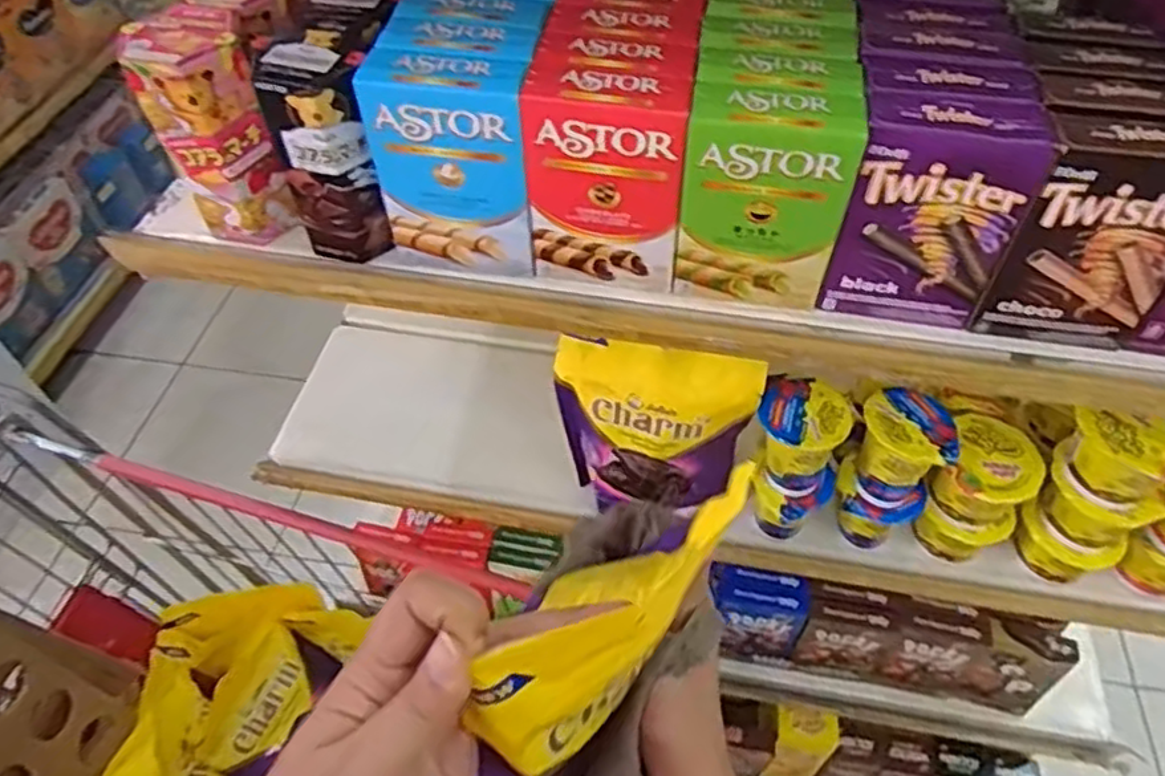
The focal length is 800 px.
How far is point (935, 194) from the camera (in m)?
0.426
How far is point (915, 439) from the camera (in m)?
0.581
